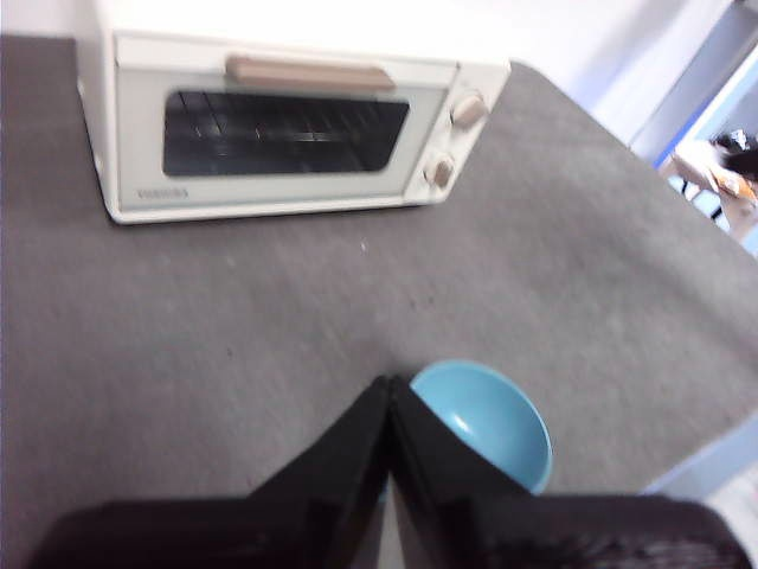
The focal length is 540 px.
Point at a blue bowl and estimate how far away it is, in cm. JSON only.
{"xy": [492, 415], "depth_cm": 46.3}
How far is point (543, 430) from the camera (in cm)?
43.8
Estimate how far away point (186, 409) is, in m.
0.40
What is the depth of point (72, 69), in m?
0.62
